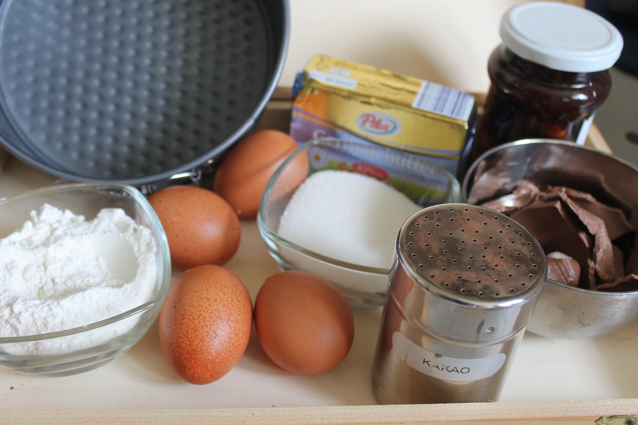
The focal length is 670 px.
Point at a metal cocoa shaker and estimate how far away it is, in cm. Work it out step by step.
Location: (456, 305)
Endpoints: (416, 403), (494, 211)
Apparent size = √((494 − 416)² + (403 − 211)²) = 207 px
True size ≈ 8.2 cm
Depth = focal length × true size / apparent size = 670 × 8.2 / 207 = 26.5 cm
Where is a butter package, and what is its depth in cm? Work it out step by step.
Location: (382, 109)
Endpoints: (294, 90), (472, 130)
Apparent size = √((472 − 294)² + (130 − 90)²) = 182 px
True size ≈ 11.0 cm
Depth = focal length × true size / apparent size = 670 × 11.0 / 182 = 40.5 cm
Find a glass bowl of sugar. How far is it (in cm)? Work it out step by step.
Location: (347, 212)
Endpoints: (267, 244), (448, 172)
Apparent size = √((448 − 267)² + (244 − 172)²) = 195 px
True size ≈ 11.3 cm
Depth = focal length × true size / apparent size = 670 × 11.3 / 195 = 38.8 cm
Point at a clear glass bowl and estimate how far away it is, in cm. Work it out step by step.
Location: (357, 160)
Endpoints: (276, 262), (425, 160)
Apparent size = √((425 − 276)² + (262 − 160)²) = 181 px
True size ≈ 10.5 cm
Depth = focal length × true size / apparent size = 670 × 10.5 / 181 = 38.9 cm
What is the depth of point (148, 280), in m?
0.314
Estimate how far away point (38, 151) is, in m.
0.368
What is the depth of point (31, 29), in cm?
37.1
